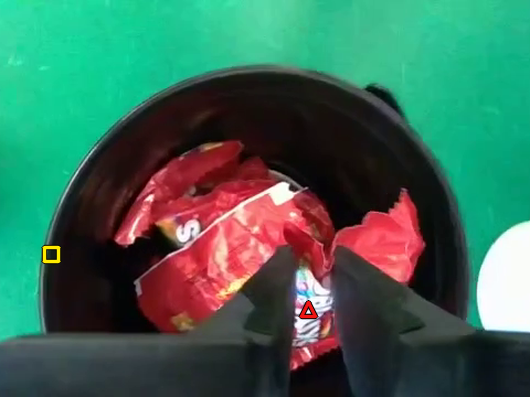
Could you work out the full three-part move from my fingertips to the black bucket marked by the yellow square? Left: 8 cm, up: 0 cm, back: 0 cm.
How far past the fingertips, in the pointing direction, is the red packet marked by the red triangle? 3 cm.
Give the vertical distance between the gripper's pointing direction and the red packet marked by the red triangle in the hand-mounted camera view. Down: 4 cm.
